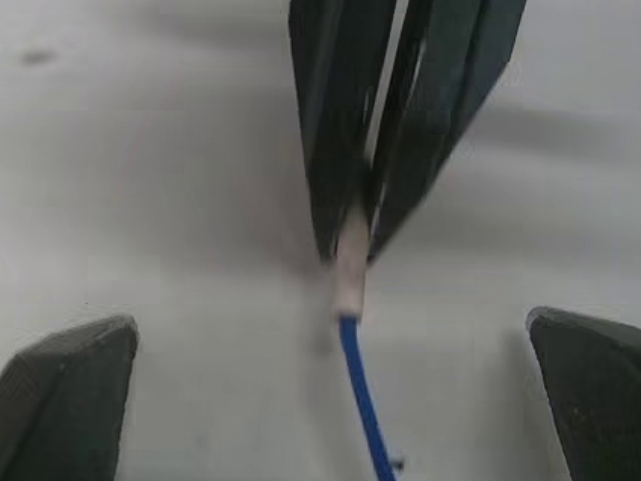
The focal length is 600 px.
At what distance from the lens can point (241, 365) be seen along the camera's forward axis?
102 millimetres

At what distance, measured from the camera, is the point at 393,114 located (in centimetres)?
9.6

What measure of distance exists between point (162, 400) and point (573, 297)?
3.11 inches

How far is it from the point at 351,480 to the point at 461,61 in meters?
0.067

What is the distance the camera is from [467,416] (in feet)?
0.332

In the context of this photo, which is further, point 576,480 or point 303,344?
point 303,344

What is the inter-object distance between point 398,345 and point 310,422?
21 mm

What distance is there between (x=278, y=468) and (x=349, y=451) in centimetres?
1.2

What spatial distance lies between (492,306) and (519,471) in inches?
1.19

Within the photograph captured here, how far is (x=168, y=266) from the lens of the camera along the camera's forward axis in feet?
0.365

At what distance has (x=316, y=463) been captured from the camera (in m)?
0.095

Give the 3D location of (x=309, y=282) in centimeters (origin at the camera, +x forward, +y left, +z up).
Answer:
(11.2, 0.2, -0.8)

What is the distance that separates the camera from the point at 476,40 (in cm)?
9.1

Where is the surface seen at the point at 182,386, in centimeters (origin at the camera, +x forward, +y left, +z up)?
(9.9, 2.4, -2.5)

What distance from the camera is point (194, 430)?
0.095 m

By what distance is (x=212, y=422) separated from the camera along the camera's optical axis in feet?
0.316

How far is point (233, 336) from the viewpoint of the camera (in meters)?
0.105

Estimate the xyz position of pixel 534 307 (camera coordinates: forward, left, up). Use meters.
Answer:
(0.114, -0.040, -0.013)

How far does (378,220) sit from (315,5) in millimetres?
35

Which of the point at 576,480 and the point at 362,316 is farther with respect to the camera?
the point at 362,316
